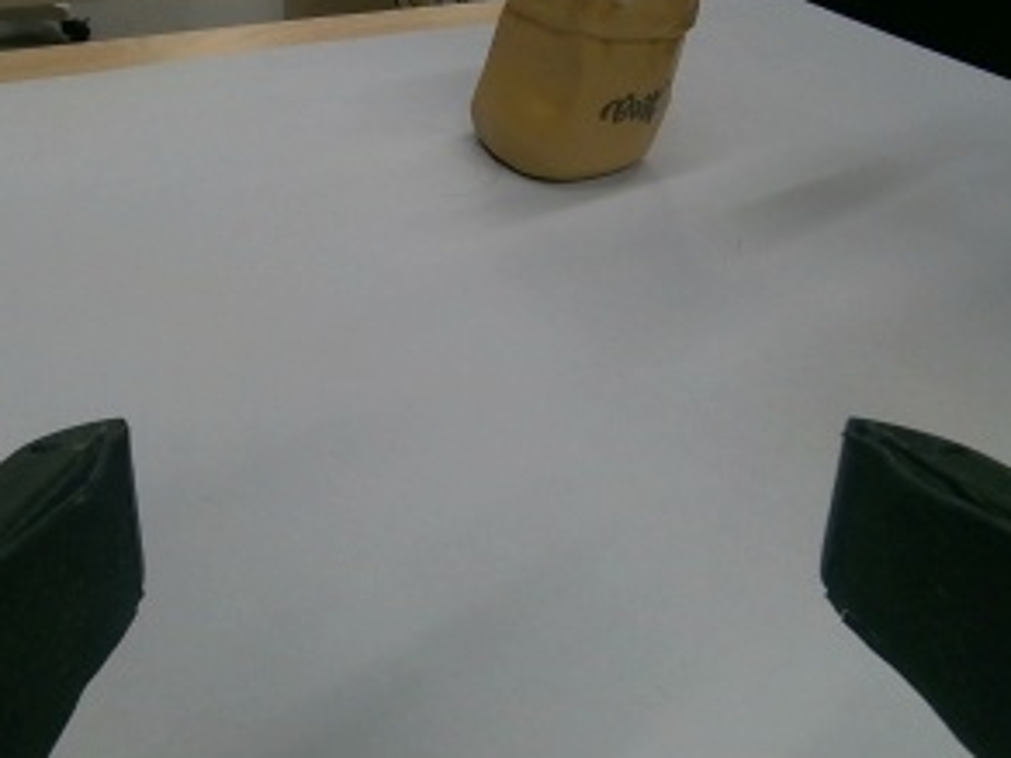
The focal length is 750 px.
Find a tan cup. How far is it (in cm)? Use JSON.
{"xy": [569, 105], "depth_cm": 29.8}
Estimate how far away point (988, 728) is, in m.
0.070
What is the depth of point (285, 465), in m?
0.194
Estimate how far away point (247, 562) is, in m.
0.172
